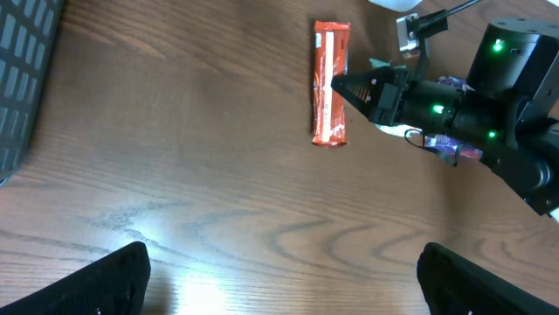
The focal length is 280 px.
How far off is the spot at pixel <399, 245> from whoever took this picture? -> 49.6 centimetres
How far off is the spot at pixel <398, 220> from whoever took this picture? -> 49.5 centimetres
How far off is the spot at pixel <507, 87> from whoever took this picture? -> 26.1 centimetres
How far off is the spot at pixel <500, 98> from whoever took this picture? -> 27.3 centimetres
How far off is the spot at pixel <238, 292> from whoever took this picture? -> 40.6 centimetres
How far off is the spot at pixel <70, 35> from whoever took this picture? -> 33.7 centimetres
